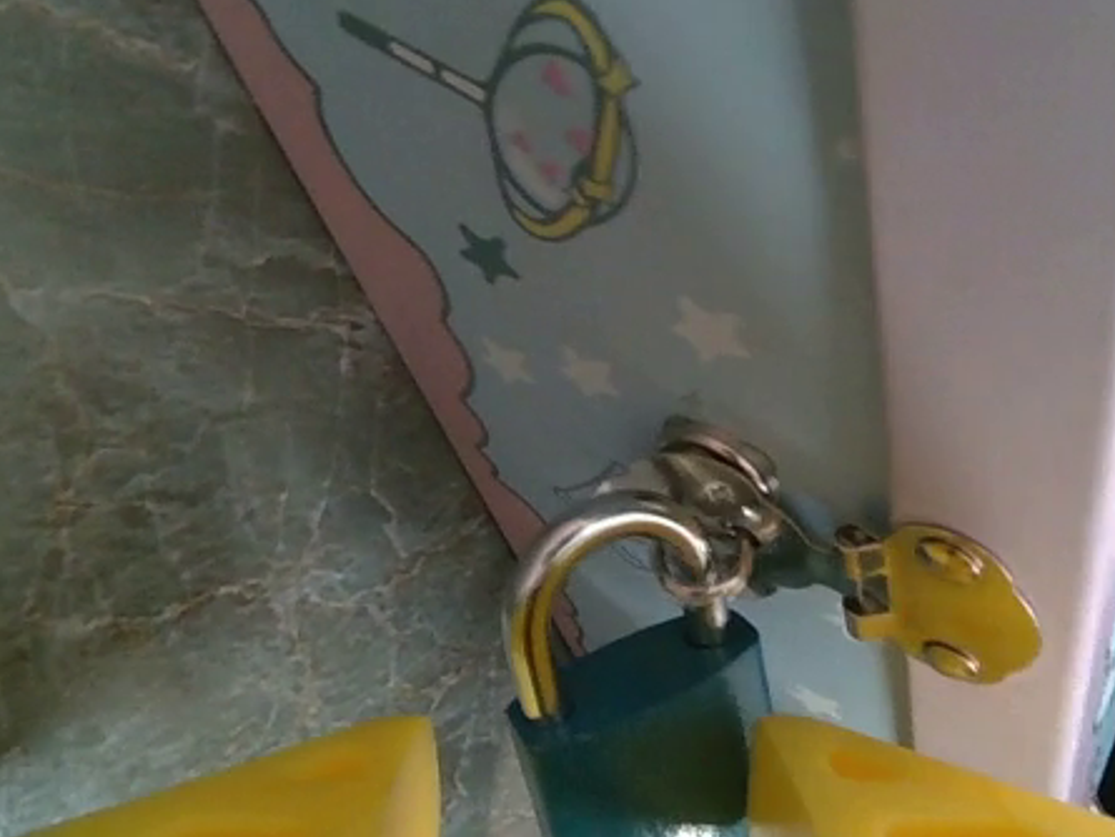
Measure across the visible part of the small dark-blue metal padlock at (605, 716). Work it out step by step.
Actual size ≈ 2.5 cm
Endpoints: (517, 740), (764, 674)
Apparent size = sqrt((764 - 517)^2 + (740 - 674)^2) = 256 px
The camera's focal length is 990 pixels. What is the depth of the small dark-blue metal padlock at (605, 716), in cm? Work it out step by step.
Depth = focal length * actual size / apparent size = 990 * 2.5 / 256 = 9.7 cm
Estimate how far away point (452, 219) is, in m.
0.087
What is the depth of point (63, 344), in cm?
8.3
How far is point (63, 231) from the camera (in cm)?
8.0
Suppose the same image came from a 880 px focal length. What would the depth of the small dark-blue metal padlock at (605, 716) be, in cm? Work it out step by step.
Depth = focal length * actual size / apparent size = 880 * 2.5 / 256 = 8.6 cm
